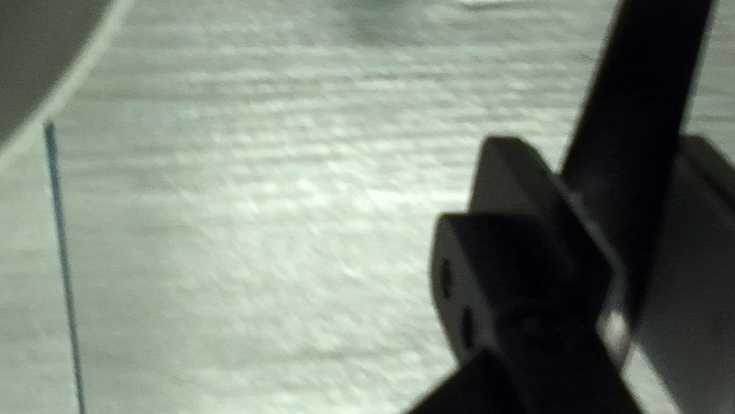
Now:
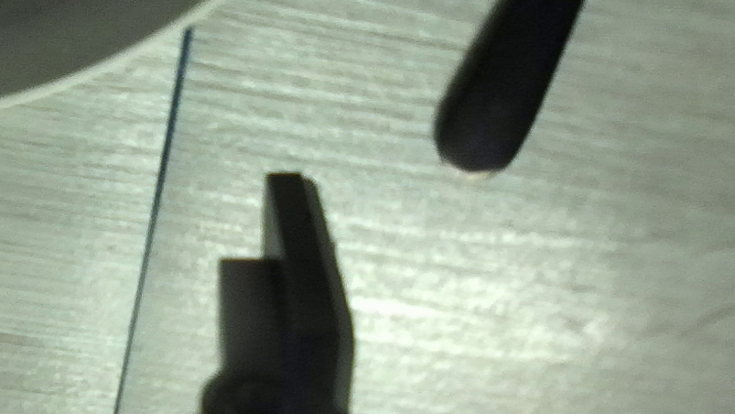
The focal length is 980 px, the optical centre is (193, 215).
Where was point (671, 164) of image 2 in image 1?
hidden
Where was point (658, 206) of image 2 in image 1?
hidden
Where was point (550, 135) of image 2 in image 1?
hidden
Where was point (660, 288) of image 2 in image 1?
hidden
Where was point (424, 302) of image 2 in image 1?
[398, 343]
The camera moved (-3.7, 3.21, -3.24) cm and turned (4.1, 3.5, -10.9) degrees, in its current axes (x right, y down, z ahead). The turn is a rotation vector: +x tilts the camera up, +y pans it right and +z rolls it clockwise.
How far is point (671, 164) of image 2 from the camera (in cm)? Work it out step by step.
Same point in image 1: hidden, so can't triangulate
Depth ≈ 25.0 cm
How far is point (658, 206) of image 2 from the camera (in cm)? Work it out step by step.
Same point in image 1: hidden, so can't triangulate
Depth ≈ 25.7 cm
